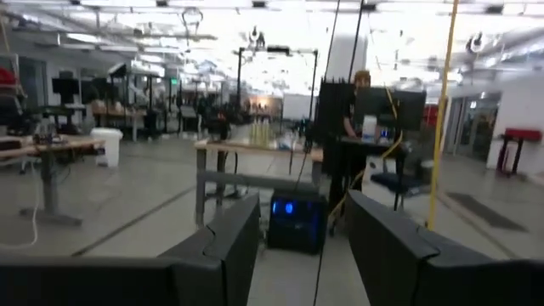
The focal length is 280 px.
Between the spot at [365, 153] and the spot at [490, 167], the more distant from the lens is the spot at [490, 167].
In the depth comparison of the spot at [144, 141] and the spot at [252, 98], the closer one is the spot at [252, 98].
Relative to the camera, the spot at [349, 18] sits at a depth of 4.4 m.
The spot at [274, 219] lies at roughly 2.4 m from the camera.
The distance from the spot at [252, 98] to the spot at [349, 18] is 2.0 m.
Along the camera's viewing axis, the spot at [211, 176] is 2.6 m out.
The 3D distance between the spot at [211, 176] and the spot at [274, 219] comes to 0.7 m.
